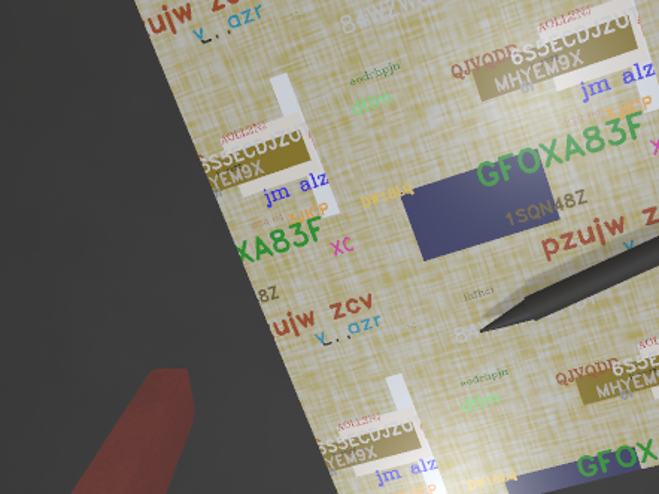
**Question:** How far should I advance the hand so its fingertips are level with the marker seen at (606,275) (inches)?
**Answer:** 9.0 inches

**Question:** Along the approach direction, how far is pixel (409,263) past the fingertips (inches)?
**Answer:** 9.9 inches

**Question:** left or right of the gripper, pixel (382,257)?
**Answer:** left

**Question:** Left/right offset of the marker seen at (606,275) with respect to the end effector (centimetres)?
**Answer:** 7.7 centimetres right

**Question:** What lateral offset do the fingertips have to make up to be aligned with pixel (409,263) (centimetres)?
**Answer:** 2.0 centimetres left

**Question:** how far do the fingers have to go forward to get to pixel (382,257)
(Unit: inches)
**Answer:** 10.0 inches

